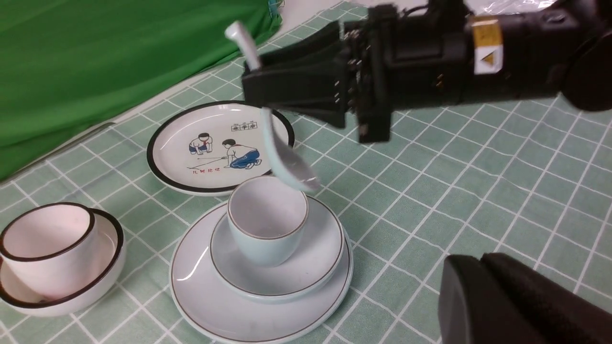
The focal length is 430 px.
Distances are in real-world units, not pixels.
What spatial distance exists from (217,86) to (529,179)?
18.62 inches

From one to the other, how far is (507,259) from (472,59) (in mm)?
205

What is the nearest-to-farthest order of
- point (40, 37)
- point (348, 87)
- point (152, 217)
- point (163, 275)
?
point (348, 87) → point (163, 275) → point (152, 217) → point (40, 37)

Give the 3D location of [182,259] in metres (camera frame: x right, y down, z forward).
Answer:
(-0.125, 0.082, 0.431)

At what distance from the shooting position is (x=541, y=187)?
51.9 cm

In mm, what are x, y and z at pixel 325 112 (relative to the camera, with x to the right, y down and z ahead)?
(12, -43, 285)

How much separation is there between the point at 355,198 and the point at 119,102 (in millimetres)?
384

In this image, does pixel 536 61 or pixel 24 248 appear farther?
pixel 24 248

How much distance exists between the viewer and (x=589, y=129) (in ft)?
1.953

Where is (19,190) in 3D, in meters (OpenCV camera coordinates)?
(-0.354, 0.016, 0.533)

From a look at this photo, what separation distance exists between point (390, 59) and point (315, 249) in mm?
224

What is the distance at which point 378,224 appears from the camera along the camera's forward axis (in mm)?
483

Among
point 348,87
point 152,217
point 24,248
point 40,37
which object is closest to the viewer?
point 348,87

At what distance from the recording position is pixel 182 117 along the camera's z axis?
23.80 inches

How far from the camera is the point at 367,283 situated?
428 mm

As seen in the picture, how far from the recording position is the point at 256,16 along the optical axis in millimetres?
797

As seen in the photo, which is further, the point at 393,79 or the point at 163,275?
the point at 163,275

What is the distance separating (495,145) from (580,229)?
5.93 inches

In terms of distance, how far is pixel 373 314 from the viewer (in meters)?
0.401

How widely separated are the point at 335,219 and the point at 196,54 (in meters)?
0.436

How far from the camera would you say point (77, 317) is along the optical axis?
40.8 cm

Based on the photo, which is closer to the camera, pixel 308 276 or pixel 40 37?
pixel 308 276

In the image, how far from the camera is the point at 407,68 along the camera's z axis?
0.276 m
